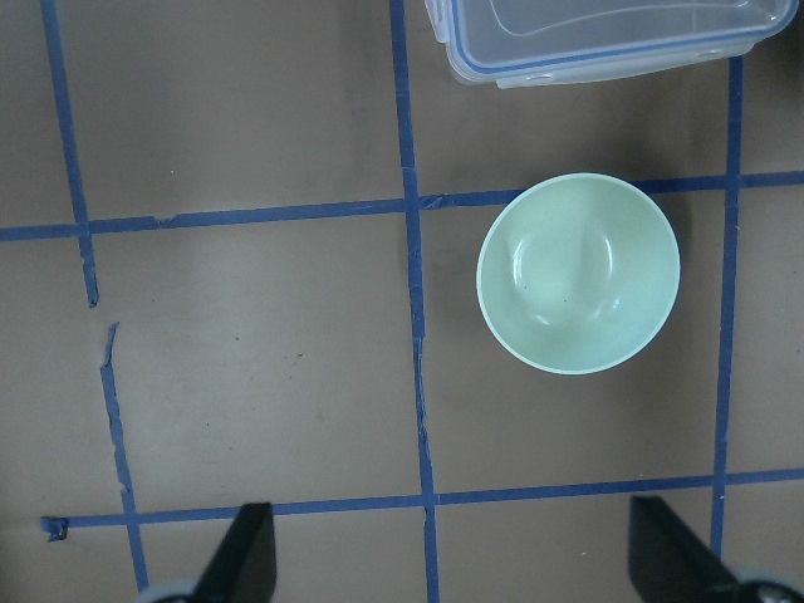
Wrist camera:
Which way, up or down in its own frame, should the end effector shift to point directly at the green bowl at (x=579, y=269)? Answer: up
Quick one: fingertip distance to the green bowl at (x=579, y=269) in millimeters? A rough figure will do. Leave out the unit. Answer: 319
